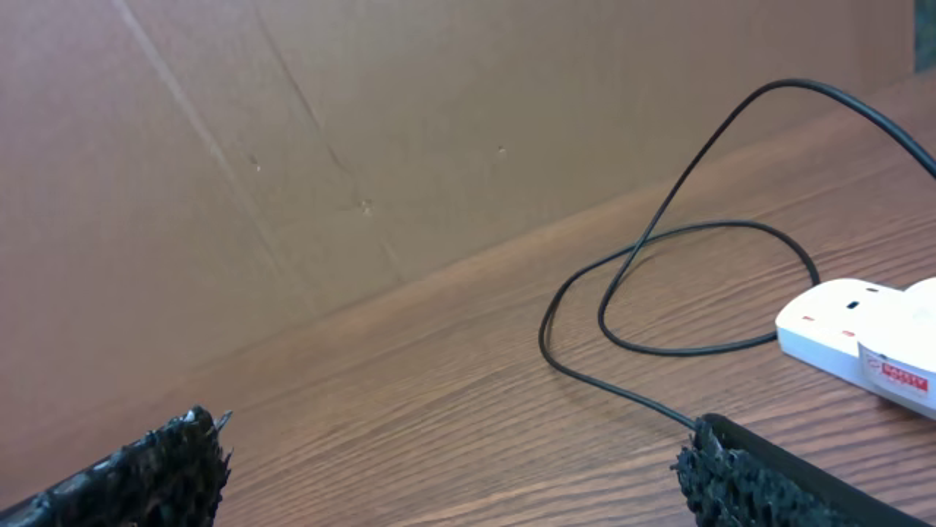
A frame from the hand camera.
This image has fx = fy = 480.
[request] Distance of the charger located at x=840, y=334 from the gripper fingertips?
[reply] 274 millimeters
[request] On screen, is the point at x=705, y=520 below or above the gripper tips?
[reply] below
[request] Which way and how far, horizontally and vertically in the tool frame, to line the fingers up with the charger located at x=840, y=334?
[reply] right: 212 millimeters and down: 77 millimeters
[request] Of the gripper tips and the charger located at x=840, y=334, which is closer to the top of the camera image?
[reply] the charger located at x=840, y=334
